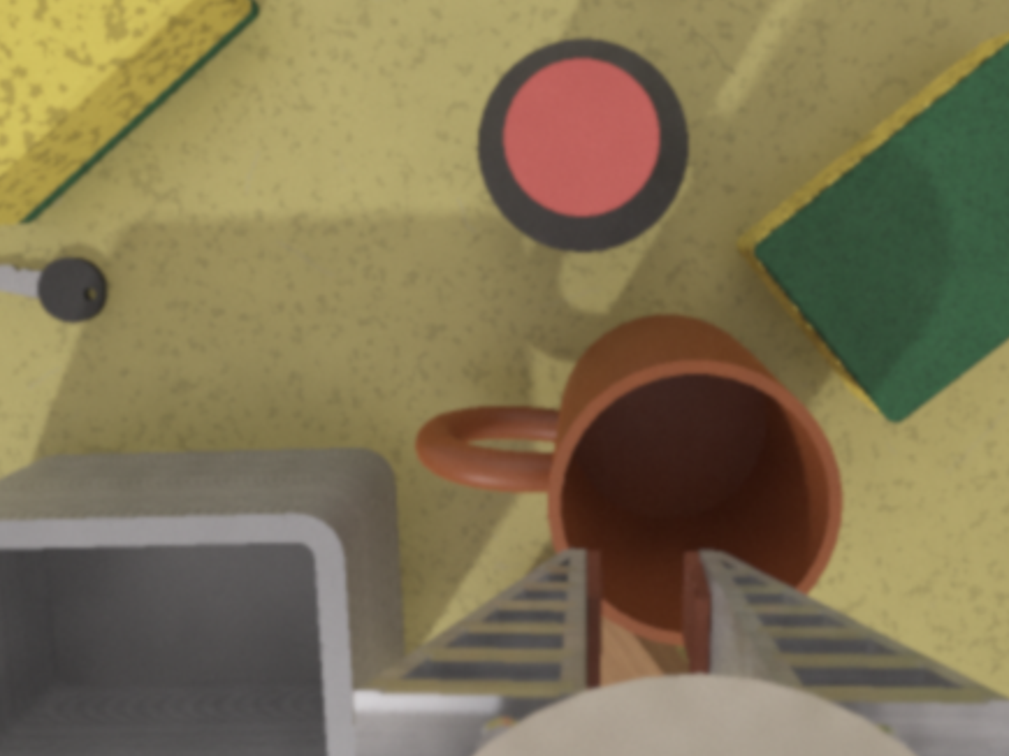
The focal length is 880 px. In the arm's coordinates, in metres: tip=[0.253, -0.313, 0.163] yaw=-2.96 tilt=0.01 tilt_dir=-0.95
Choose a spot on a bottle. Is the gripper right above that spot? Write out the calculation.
Bottle: at (583, 144)
Spot straight below the gripper: (619, 414)
Offset right in the image ≈ -0.011 m
Offset up in the image ≈ 0.077 m
Image right, in the arm's axes = (cos(yaw), sin(yaw)) = (cos(-2.96), sin(-2.96)) = (-0.984, -0.181)
Image up, in the arm's axes = (-sin(yaw), cos(yaw)) = (0.181, -0.984)
Move = offset right × image right + offset up × image up = -0.011 × (-0.984, -0.181) + 0.077 × (0.181, -0.984) = (0.025, -0.074) m
Goal = tip + move = (0.253, -0.313) + (0.025, -0.074) = (0.278, -0.387) m
Length of the move = √(0.025² + (-0.074)²) = 0.078 m
Lined up (within 0.02 m)? 0.078 ≥ 0.02, so no
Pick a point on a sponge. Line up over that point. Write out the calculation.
Sponge: at (961, 219)
Spot straight below the gripper: (619, 414)
Offset right in the image ≈ 0.089 m
Offset up in the image ≈ 0.062 m
Image right, in the arm's axes = (cos(yaw), sin(yaw)) = (cos(-2.96), sin(-2.96)) = (-0.984, -0.181)
Image up, in the arm's axes = (-sin(yaw), cos(yaw)) = (0.181, -0.984)
Move = offset right × image right + offset up × image up = 0.089 × (-0.984, -0.181) + 0.062 × (0.181, -0.984) = (-0.076, -0.077) m
Goal = tip + move = (0.253, -0.313) + (-0.076, -0.077) = (0.177, -0.390) m
Length of the move = √((-0.076)² + (-0.077)²) = 0.108 m
Already lined up (within 0.02 m)? 0.108 ≥ 0.02, so no
